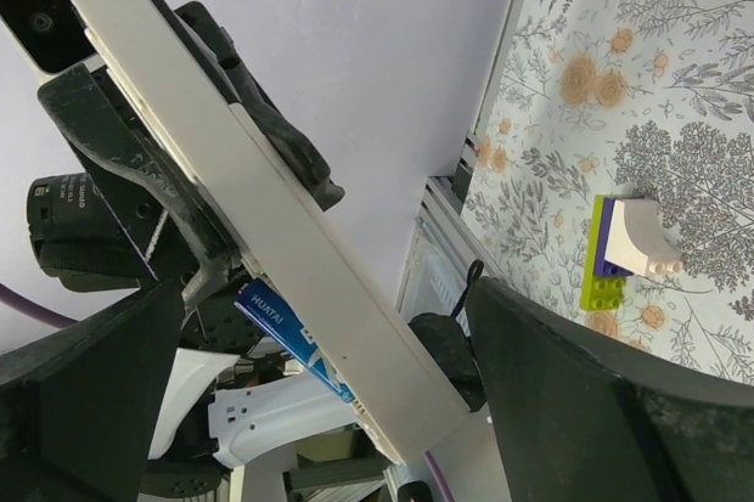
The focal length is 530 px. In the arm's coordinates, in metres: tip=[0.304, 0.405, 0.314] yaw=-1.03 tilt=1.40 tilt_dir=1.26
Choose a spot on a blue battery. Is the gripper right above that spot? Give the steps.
Blue battery: at (293, 328)
Spot straight below the gripper: (324, 284)
Offset right in the image ≈ 0.005 m (measured parallel to the ground, though from here the point appears left of the landing spot)
Offset up in the image ≈ -0.011 m
Image right, in the arm's axes = (cos(yaw), sin(yaw)) = (cos(-1.03), sin(-1.03)) = (0.515, -0.857)
Image up, in the arm's axes = (-sin(yaw), cos(yaw)) = (0.857, 0.515)
Move = offset right × image right + offset up × image up = 0.005 × (0.515, -0.857) + (-0.011) × (0.857, 0.515) = (-0.007, -0.010) m
New position = tip + move = (0.304, 0.405) + (-0.007, -0.010) = (0.297, 0.395) m
Length of the move = √((-0.007)² + (-0.010)²) = 0.012 m
Lined up (within 0.02 m)? 0.012 < 0.02, so yes
